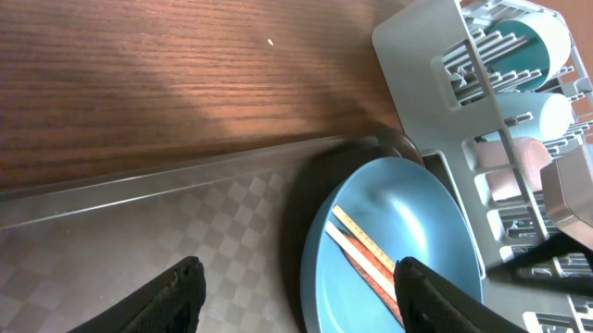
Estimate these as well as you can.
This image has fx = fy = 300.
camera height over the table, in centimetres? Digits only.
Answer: 21.2
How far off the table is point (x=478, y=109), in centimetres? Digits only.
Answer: 8.6
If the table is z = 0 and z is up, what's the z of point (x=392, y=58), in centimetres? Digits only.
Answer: 2.1
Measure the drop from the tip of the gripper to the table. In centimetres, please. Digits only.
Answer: 12.7
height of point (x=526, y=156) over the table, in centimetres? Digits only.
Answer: 10.2
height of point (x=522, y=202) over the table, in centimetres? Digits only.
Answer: 9.2
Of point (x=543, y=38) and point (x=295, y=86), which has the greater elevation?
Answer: point (x=543, y=38)
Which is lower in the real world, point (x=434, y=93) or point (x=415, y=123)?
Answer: point (x=415, y=123)
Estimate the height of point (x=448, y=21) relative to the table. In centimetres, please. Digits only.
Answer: 9.0
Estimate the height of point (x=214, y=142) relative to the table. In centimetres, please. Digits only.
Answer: 0.0
